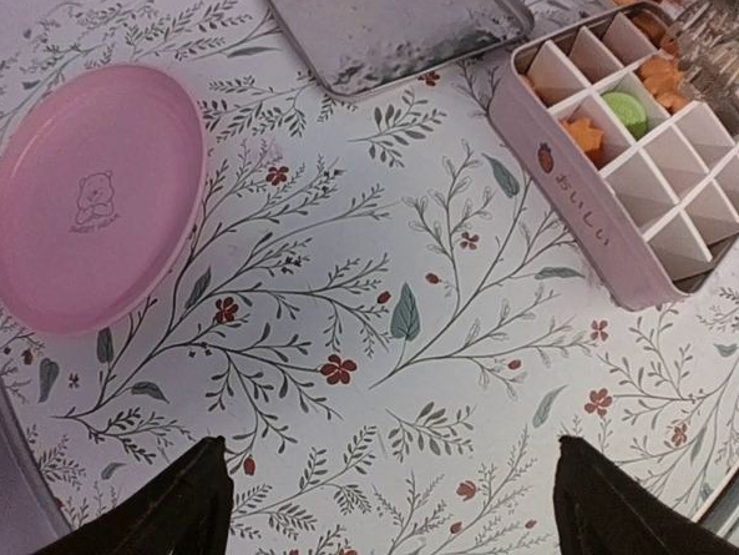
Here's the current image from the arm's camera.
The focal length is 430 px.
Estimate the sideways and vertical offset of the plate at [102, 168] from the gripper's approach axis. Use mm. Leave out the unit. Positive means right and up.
[-207, 31]
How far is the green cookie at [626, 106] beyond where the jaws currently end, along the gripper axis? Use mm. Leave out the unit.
199
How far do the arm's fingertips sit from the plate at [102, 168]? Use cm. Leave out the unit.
28.2
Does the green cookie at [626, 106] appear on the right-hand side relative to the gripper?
Yes.
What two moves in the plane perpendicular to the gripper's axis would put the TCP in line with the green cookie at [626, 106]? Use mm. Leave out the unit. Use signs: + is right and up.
[155, 69]
